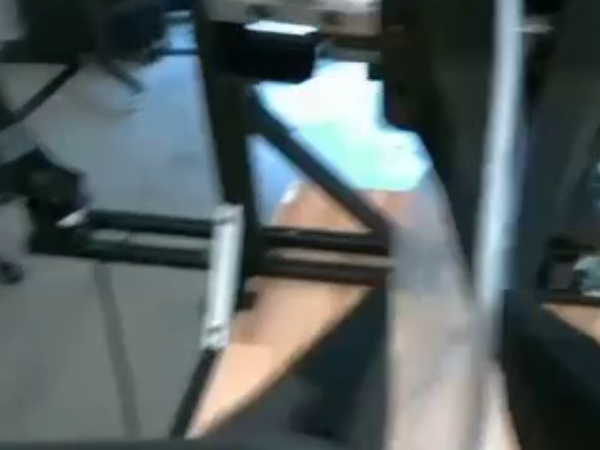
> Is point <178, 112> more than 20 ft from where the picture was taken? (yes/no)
No.
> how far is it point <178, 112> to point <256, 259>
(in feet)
6.1
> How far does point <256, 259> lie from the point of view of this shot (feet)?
2.4
